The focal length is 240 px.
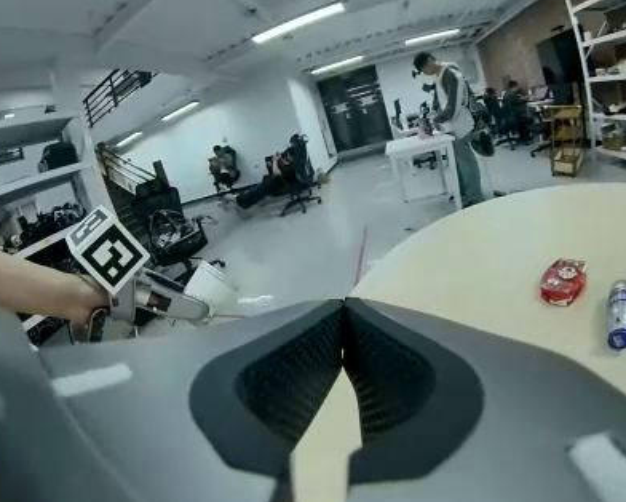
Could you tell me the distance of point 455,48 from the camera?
11.772 feet

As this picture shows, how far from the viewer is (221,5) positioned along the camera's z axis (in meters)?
1.802

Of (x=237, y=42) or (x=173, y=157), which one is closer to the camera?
(x=237, y=42)

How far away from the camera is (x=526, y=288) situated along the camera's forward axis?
324 mm

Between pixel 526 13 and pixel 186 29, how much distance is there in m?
5.637

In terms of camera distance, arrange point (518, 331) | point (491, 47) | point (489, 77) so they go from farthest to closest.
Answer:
point (489, 77), point (491, 47), point (518, 331)

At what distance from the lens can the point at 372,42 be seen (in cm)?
368.5

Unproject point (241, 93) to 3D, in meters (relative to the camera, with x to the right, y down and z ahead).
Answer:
(-1.610, -3.189, 4.345)

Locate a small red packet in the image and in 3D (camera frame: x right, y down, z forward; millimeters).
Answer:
[562, 282], at (376, 76, 271)

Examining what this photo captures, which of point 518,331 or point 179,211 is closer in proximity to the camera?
point 518,331

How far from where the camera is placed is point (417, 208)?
2468 mm

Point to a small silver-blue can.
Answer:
(617, 312)

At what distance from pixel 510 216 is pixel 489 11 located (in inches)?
236.92

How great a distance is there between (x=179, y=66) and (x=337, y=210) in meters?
3.216

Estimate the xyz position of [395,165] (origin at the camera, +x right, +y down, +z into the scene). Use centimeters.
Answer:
(69.8, -71.0, 188.8)

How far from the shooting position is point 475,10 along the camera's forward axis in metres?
2.620

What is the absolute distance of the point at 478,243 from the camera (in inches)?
18.66

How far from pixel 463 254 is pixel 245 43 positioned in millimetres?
4219

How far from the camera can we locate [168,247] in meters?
2.033
